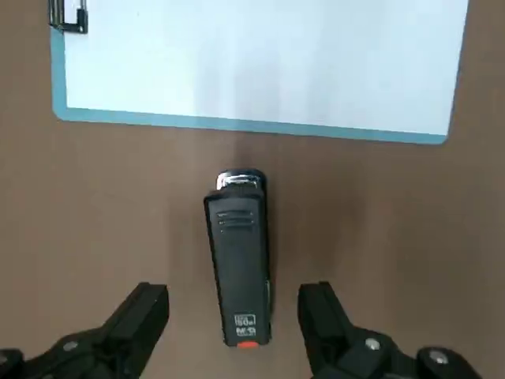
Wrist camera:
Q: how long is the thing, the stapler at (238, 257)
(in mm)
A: I'd guess 126mm.
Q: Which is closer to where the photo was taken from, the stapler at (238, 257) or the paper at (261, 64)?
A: The nearer one is the stapler.
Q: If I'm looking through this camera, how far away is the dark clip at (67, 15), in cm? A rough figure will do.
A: I'd say 22cm.
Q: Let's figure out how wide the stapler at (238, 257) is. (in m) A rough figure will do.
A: I'd estimate 0.03m.
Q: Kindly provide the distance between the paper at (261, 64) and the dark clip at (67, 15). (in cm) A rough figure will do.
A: The distance is about 15cm.
